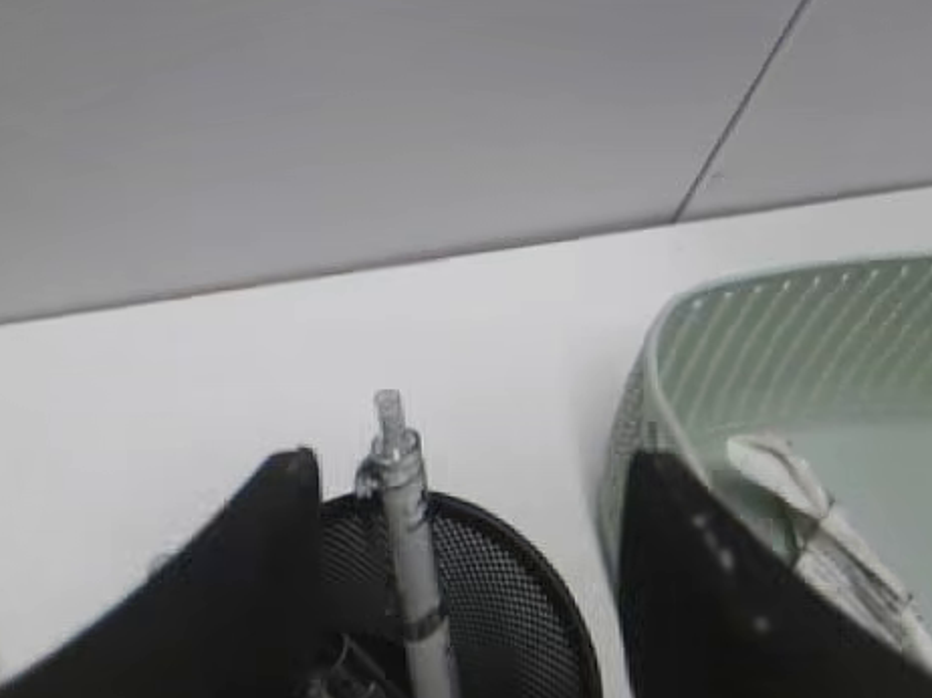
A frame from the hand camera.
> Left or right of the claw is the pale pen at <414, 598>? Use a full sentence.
Relative to the end effector, the pale pen at <414, 598> falls on the left.
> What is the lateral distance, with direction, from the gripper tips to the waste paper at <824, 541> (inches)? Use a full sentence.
To line the gripper up with the waste paper at <824, 541>, it needs to move 4.6 in to the right.
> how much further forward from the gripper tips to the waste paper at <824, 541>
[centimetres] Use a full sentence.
Projected onto the approach axis, the distance from the fingertips to the waste paper at <824, 541> comes to 16.8 cm.
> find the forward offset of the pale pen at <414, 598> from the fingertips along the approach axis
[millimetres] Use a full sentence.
Along the gripper's pointing direction, the pale pen at <414, 598> lies ahead of the fingertips by 76 mm.
